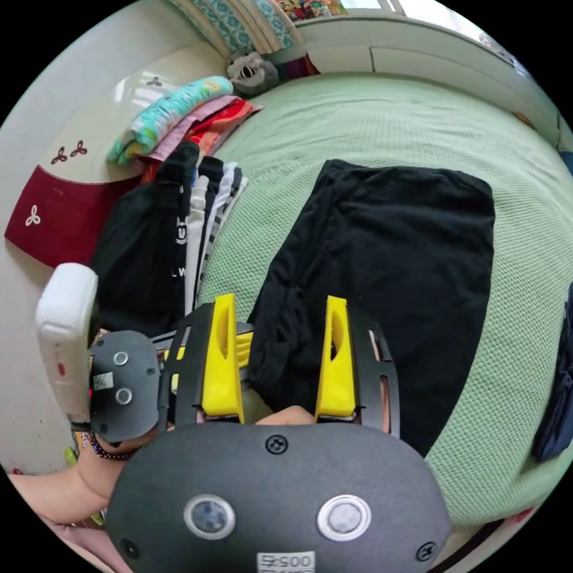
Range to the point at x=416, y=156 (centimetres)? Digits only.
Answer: 26.1
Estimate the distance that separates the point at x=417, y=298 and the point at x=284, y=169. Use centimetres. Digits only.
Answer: 34.8
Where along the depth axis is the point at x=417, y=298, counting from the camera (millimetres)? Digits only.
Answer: 183
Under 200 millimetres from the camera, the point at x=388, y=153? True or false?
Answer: false
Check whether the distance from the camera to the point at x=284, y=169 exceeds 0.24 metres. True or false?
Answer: true
